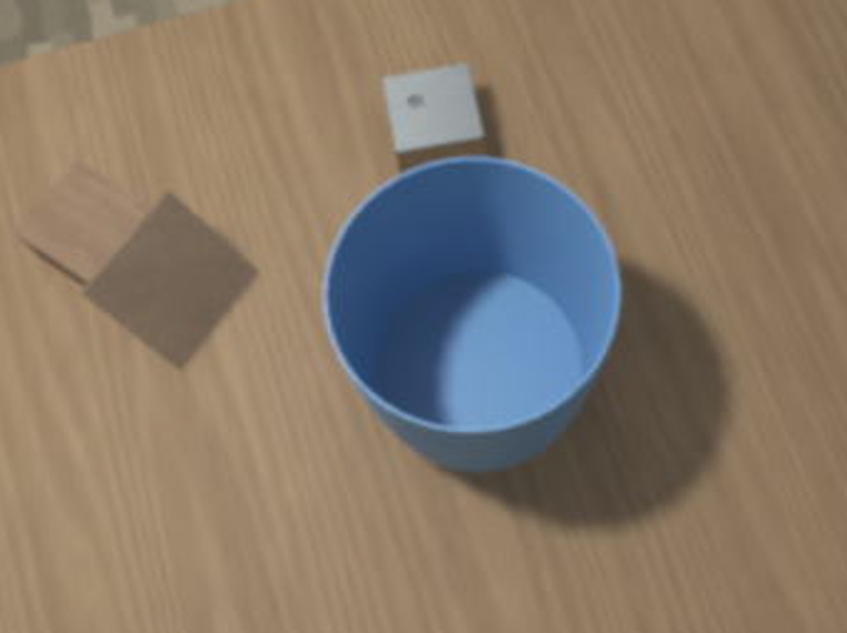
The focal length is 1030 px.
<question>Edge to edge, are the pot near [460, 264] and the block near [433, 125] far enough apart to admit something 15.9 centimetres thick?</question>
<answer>No</answer>
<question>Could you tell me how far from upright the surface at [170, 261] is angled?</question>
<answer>41 degrees</answer>
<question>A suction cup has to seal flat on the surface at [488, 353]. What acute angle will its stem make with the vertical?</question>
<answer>0 degrees</answer>
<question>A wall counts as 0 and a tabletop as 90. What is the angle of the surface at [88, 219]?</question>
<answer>90 degrees</answer>
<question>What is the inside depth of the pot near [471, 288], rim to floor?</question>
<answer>15.9 centimetres</answer>
